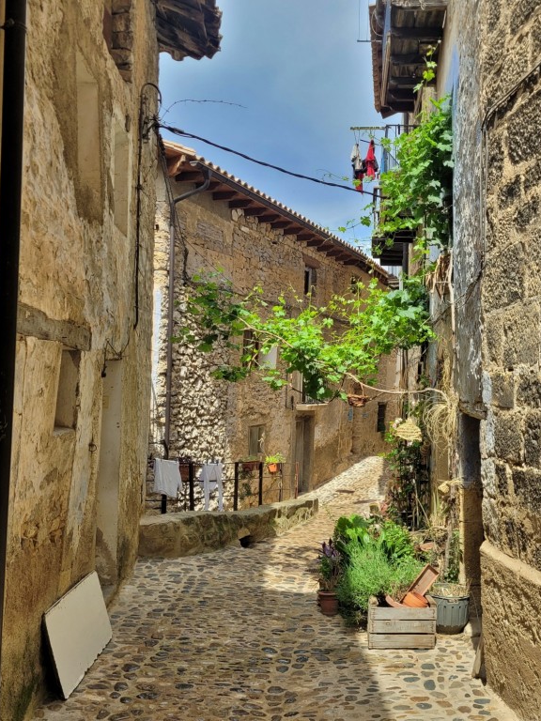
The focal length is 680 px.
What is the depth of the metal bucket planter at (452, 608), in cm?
514.1
